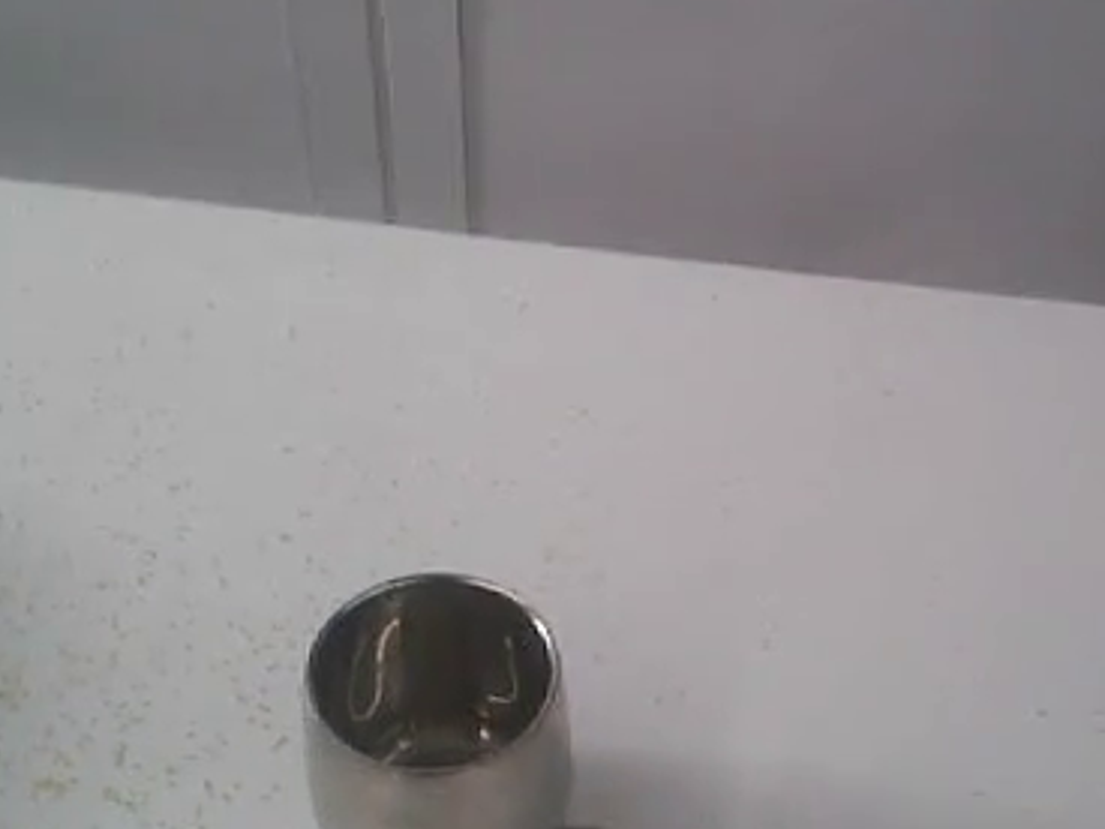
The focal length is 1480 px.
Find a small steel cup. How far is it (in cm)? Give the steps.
Pixel: (433, 680)
Edge pixels: (307, 738), (569, 738)
Size in the image = 569 − 307 = 262 px
Physical size ≈ 6.9 cm
Distance from the camera = focal length × physical size ÷ size in the image = 1480 × 6.9 ÷ 262 = 39.0 cm
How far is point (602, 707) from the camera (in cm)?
48.2
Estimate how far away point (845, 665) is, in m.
0.50
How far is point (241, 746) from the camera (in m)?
0.47
